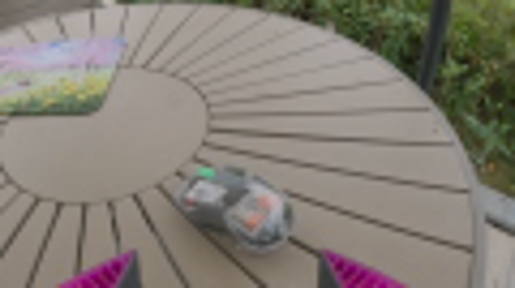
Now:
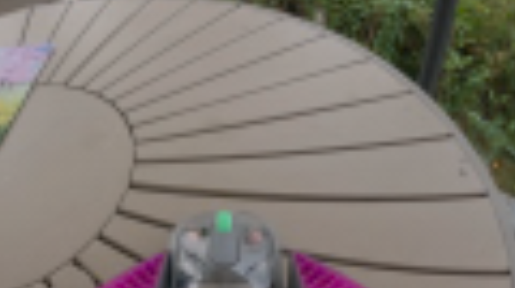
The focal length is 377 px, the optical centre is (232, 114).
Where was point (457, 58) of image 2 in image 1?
[454, 66]
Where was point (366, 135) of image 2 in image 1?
[369, 105]
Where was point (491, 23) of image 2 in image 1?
[488, 36]
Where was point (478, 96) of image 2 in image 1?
[474, 102]
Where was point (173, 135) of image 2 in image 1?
[236, 101]
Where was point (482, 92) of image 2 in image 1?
[478, 98]
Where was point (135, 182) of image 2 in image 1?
[213, 129]
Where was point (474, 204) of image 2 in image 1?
[444, 150]
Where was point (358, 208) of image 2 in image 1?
[363, 146]
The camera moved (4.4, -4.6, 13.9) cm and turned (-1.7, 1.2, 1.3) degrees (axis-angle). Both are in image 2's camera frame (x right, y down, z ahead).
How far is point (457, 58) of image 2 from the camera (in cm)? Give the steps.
Same point in image 1: (454, 66)
Lens distortion: too large to triangulate
Estimated depth ≈ 125.5 cm
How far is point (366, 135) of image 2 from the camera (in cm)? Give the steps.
Same point in image 1: (369, 105)
Lens distortion: too large to triangulate
Estimated depth ≈ 31.3 cm
